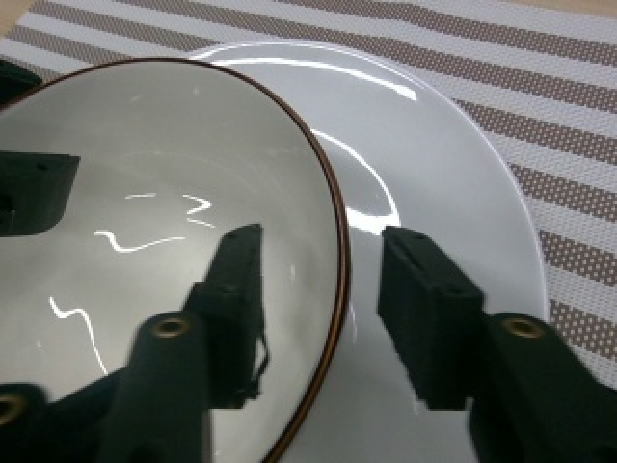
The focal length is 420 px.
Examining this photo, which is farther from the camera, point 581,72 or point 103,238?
point 581,72

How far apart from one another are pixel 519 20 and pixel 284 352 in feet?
0.571

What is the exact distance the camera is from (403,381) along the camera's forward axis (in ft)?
0.418

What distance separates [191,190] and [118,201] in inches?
1.05

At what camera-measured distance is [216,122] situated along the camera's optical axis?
120 millimetres

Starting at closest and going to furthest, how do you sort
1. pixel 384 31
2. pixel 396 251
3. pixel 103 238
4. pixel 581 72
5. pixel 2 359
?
pixel 396 251, pixel 2 359, pixel 103 238, pixel 581 72, pixel 384 31

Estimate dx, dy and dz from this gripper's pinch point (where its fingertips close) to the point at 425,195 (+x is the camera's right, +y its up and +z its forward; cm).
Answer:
(3.8, 1.9, 3.6)

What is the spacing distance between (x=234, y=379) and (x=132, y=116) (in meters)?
0.089

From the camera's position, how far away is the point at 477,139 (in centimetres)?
14.5

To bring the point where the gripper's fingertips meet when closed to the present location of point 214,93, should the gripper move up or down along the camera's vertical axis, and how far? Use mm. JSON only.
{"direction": "up", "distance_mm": 43}

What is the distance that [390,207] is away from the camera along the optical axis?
0.151m

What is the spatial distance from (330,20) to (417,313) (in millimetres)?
174

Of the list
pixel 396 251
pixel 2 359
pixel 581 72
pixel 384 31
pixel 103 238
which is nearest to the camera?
pixel 396 251

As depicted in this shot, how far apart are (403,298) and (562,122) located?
125 millimetres

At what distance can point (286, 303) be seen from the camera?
14.0 cm

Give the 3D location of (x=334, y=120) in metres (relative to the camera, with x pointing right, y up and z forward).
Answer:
(0.010, 0.044, 0.166)

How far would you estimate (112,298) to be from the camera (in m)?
0.152

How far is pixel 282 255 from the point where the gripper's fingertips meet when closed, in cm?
3.2

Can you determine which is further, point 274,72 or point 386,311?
point 274,72

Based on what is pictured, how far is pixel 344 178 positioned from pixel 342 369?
0.068 meters

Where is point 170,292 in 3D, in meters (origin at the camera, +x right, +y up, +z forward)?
(-0.050, -0.022, 0.150)

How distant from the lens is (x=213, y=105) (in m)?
0.115

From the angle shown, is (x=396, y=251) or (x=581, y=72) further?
(x=581, y=72)

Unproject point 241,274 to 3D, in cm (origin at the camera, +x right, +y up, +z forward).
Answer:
(-1.2, -0.8, 7.4)

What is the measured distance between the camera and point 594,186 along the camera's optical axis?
15.2 cm

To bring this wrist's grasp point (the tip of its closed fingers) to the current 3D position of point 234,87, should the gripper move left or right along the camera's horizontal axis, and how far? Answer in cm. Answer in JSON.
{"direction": "left", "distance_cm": 2.2}

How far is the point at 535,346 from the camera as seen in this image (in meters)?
0.064
